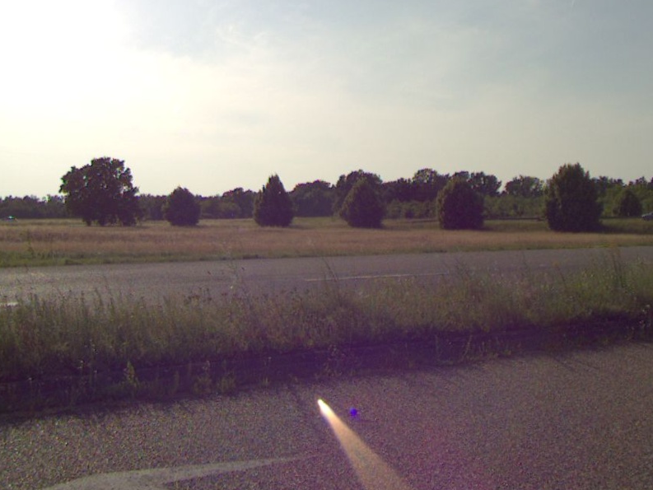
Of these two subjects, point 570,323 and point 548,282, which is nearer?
point 570,323

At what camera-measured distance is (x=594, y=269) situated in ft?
36.0

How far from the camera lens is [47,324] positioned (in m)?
6.25

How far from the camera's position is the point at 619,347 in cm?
835

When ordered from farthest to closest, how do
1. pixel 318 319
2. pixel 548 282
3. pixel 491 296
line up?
pixel 548 282, pixel 491 296, pixel 318 319

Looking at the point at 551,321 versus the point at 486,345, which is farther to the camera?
the point at 551,321

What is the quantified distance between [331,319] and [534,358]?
1.86m

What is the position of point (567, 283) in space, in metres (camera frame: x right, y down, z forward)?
(2.82, 0.42, 10.15)

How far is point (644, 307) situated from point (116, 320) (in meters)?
6.38

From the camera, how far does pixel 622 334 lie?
9.11 meters

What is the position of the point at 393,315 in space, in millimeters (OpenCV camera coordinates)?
(603, 628, 7896)

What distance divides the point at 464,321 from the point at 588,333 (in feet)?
4.97

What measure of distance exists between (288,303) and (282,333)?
86 centimetres

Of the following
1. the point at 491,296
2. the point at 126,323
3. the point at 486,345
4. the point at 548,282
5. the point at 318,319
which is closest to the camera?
the point at 126,323

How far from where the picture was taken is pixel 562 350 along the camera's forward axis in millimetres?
8061

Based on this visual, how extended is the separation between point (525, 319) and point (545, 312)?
0.95 ft

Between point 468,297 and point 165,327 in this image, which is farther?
point 468,297

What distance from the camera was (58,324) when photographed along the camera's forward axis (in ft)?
20.6

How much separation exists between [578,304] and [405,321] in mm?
2502

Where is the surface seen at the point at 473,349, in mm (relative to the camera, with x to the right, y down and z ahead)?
(1336, 922, 7851)

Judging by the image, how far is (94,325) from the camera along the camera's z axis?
6.54 metres

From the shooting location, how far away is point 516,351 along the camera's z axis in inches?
317

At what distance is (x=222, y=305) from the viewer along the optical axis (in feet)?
25.8
